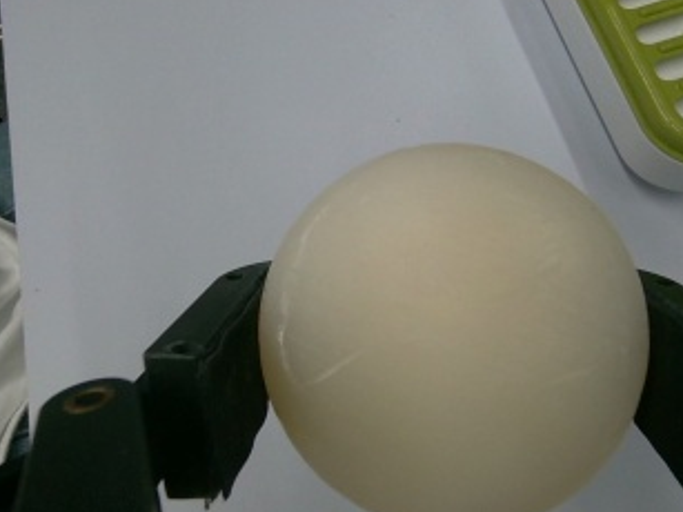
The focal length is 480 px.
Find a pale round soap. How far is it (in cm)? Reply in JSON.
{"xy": [454, 339], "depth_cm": 7.5}
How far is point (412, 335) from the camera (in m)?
0.075
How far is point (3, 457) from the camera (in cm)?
25.0
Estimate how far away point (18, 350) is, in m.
0.266
